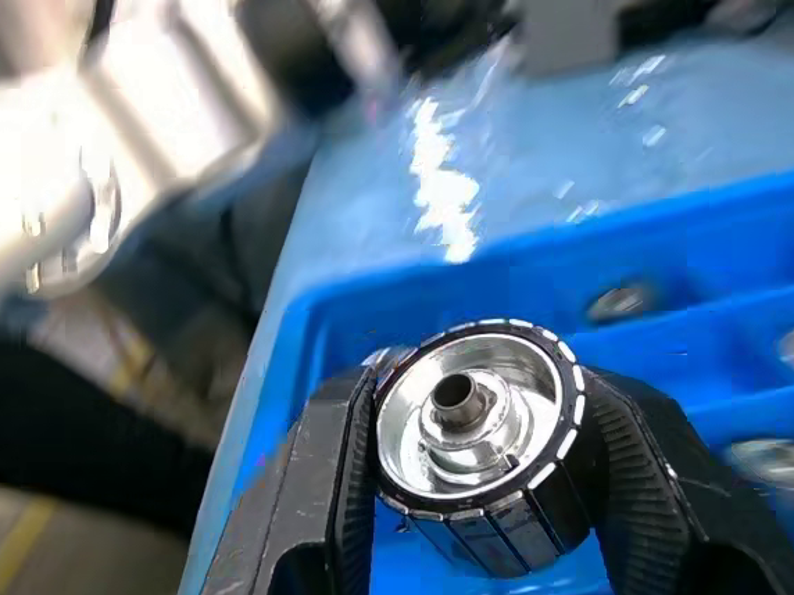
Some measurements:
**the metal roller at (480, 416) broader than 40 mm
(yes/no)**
No.

